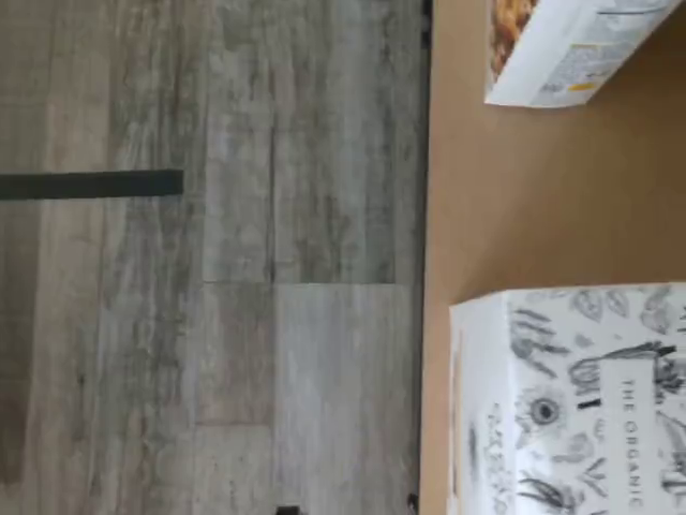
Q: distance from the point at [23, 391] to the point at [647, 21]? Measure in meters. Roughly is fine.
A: 0.44
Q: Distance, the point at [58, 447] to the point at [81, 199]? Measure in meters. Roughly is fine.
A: 0.17
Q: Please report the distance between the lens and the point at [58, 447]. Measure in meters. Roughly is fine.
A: 0.45
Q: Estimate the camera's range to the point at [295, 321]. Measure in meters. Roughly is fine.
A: 0.45
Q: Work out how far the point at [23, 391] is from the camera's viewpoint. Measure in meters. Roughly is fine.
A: 0.45
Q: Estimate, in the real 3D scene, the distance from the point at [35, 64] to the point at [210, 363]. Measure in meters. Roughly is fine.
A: 0.25
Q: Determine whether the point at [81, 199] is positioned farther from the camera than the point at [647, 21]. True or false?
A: true
